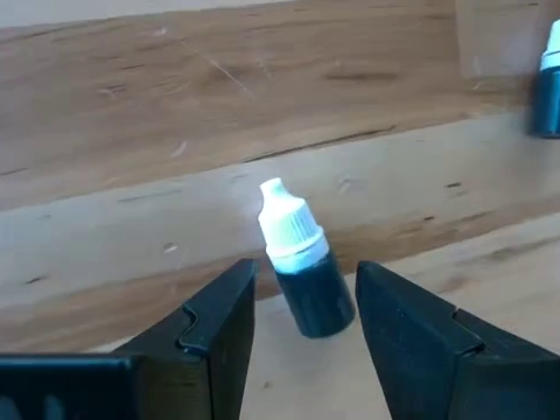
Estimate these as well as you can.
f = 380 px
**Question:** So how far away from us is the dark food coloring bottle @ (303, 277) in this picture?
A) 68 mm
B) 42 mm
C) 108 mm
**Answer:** C

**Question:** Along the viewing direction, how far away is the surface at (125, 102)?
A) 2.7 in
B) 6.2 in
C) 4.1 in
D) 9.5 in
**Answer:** C

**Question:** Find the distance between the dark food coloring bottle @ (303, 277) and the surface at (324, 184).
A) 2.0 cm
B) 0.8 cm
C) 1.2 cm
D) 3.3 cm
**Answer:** D

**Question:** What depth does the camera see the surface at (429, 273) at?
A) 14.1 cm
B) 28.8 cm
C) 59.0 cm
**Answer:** A

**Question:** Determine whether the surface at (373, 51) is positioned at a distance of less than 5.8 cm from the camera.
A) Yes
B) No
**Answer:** B

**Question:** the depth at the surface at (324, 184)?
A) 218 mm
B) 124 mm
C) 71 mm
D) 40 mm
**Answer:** B

